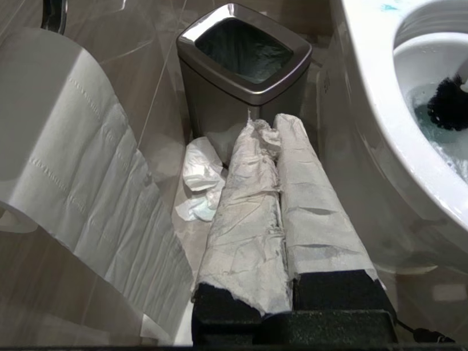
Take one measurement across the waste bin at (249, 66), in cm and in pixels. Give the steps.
Physical size ≈ 26.8 cm
Edges: (188, 107), (297, 35)
Size in pixels = √((297 - 188)² + (107 - 35)²) = 131 px
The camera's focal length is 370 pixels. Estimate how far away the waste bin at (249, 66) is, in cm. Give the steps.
Distance from the camera = focal length × physical size / size in pixels = 370 × 26.8 / 131 = 75.7 cm
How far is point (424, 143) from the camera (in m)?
0.418
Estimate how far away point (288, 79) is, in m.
0.653
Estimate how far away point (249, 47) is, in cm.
77.7
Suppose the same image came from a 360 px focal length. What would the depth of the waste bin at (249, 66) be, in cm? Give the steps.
Distance from the camera = focal length × physical size / size in pixels = 360 × 26.8 / 131 = 73.6 cm
